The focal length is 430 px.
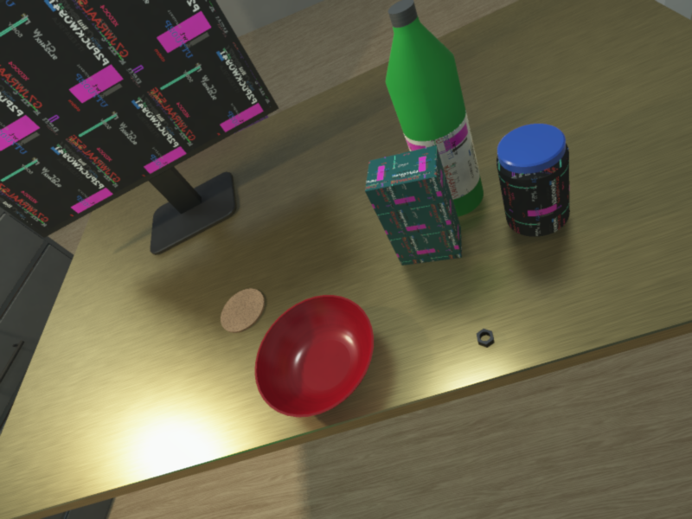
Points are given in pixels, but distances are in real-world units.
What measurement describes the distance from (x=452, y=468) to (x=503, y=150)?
922 millimetres

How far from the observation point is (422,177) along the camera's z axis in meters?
0.52

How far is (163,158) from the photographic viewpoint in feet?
2.89

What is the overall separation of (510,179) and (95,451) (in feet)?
2.42

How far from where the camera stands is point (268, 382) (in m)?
0.59

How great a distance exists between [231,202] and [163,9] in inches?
14.68

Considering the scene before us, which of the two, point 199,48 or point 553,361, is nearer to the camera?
point 553,361

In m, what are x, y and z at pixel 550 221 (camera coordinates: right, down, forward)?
(0.271, -0.051, 0.571)

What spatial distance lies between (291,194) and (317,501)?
88.9cm

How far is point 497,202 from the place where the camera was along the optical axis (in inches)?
26.22

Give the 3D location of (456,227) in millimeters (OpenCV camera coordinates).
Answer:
(157, -45, 615)

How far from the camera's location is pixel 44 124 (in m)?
0.78

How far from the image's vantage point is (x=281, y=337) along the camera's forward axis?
63.4cm

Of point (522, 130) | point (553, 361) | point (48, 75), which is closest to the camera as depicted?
point (553, 361)

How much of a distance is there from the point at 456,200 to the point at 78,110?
2.252 ft

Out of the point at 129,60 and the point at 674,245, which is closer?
the point at 674,245

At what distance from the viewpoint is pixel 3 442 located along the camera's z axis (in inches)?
30.58

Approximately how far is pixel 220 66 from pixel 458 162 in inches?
18.96

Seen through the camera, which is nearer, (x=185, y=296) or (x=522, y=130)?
(x=522, y=130)

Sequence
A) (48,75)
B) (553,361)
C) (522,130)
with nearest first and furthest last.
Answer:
(553,361), (522,130), (48,75)

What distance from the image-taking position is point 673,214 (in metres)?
0.55

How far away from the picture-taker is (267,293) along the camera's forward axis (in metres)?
0.74

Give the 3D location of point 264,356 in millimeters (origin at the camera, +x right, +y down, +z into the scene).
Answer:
(-116, 138, 612)
